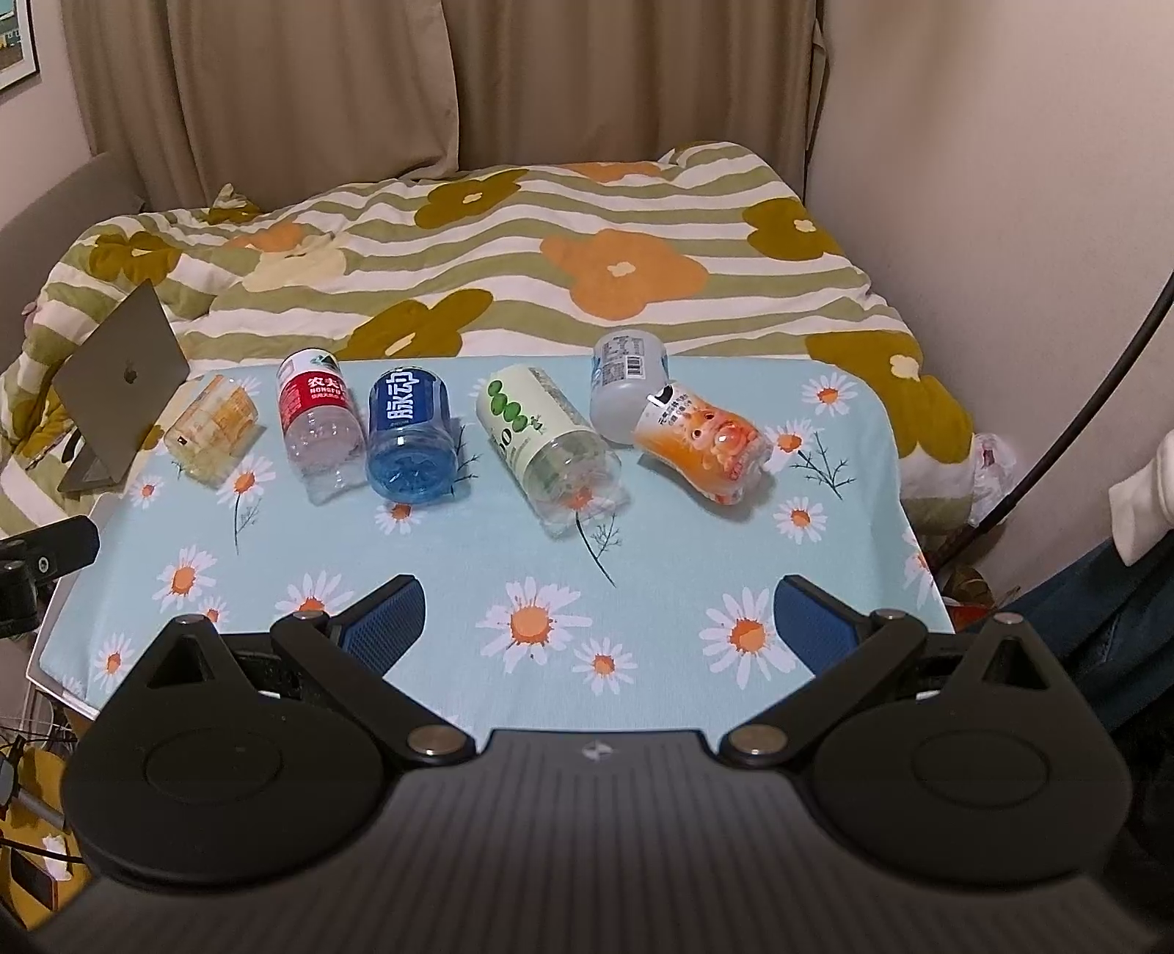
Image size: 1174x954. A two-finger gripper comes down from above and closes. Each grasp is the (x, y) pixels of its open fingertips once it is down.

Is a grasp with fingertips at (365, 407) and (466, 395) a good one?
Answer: Yes

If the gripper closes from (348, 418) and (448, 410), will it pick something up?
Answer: No

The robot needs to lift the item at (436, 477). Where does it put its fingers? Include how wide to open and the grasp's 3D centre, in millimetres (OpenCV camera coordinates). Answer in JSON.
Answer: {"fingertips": [[363, 444], [465, 425]], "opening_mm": 79, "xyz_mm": [-132, -15, 386]}

